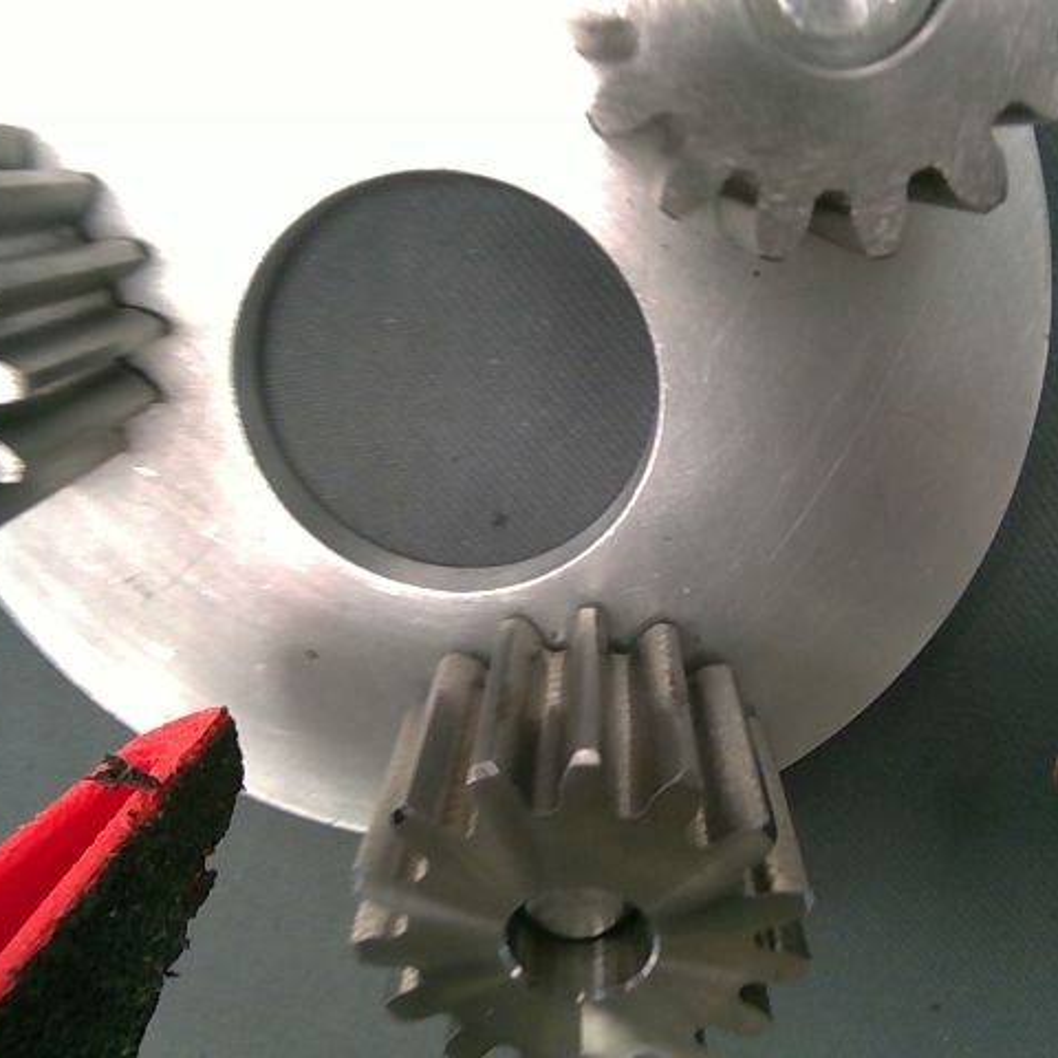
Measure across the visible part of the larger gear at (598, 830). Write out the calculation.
Actual size ≈ 4.6 cm
Edge pixels: (366, 830), (794, 830)
Size in pixels = 794 − 366 = 428 px
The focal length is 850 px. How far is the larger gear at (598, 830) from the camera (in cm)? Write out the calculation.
Distance = focal length × actual size ÷ size in pixels = 850 × 4.6 ÷ 428 = 9.1 cm
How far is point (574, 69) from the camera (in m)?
0.086
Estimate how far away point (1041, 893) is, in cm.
14.0
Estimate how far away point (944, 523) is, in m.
0.105
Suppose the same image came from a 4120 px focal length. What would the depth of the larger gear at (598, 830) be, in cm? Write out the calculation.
Distance = focal length × actual size ÷ size in pixels = 4120 × 4.6 ÷ 428 = 44.3 cm
